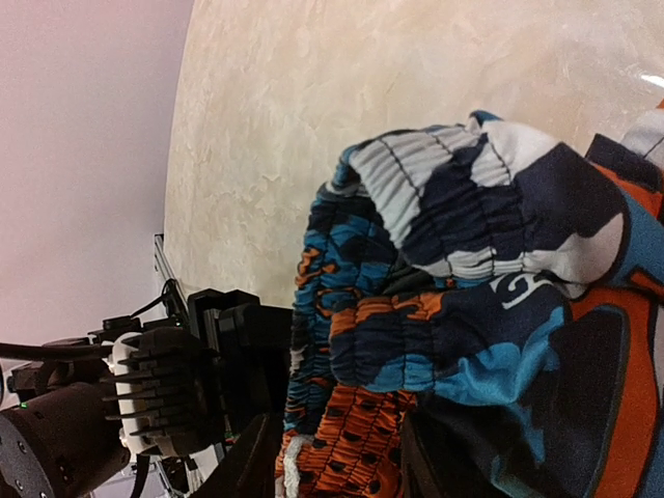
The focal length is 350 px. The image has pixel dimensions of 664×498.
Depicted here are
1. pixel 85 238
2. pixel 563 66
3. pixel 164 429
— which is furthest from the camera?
pixel 85 238

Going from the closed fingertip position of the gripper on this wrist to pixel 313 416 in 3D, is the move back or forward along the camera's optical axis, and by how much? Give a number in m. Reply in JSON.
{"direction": "forward", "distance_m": 0.023}

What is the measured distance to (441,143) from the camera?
7.2 cm

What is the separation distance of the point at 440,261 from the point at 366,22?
161mm

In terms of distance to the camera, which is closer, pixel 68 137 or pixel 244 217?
pixel 244 217

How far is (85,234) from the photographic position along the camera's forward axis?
510mm

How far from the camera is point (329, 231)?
106mm

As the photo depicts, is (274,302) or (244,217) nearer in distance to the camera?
(274,302)

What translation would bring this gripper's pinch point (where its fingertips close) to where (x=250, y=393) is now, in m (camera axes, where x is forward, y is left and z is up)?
(0.055, 0.039, -0.013)

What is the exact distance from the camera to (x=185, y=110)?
1.374 feet

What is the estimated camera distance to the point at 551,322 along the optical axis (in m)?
0.062

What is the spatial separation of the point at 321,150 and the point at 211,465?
66.0 centimetres

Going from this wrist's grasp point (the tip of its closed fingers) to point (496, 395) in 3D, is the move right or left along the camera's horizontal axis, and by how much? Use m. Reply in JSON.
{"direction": "right", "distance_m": 0.034}

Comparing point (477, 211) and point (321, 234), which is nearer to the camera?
point (477, 211)

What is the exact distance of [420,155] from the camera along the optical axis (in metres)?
0.071

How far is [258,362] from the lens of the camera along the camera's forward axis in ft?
0.525

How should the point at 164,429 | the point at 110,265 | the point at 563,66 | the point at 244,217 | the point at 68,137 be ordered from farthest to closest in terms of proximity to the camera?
the point at 110,265
the point at 68,137
the point at 244,217
the point at 563,66
the point at 164,429

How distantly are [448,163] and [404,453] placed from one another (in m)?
0.074

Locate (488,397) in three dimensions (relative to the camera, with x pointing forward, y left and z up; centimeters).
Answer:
(6.9, -3.4, -3.4)

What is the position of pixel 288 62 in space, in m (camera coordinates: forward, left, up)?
(0.229, 0.032, 0.132)

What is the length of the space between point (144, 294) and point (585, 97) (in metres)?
0.749

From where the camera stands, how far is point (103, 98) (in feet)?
1.367

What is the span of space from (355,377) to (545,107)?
0.115m

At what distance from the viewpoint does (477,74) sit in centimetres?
12.9

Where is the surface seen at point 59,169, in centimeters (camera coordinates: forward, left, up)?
(42.5, 42.4, 12.1)

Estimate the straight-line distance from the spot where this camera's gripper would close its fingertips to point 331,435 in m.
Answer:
0.012

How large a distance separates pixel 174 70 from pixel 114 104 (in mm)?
106
